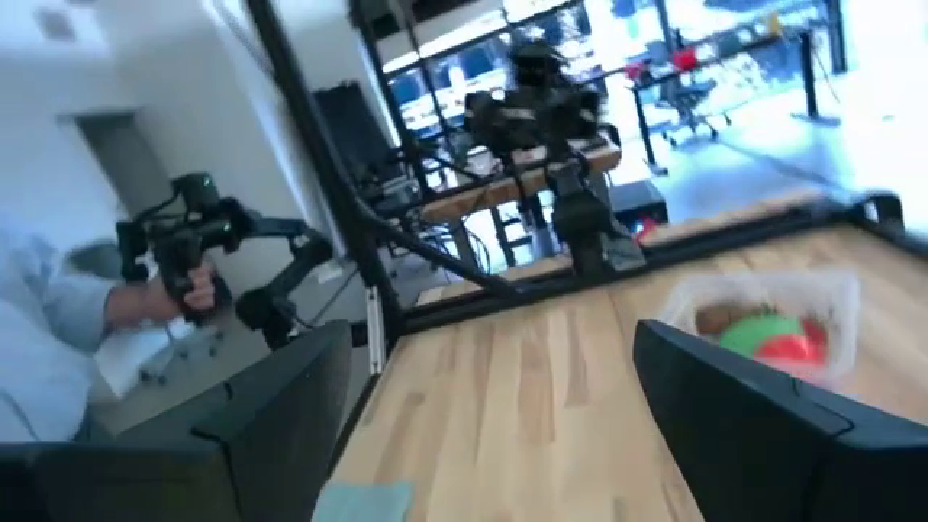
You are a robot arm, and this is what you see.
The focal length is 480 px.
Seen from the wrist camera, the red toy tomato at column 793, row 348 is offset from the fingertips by 0.279 m to the right.
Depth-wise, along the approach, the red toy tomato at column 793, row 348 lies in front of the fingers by 0.261 m.
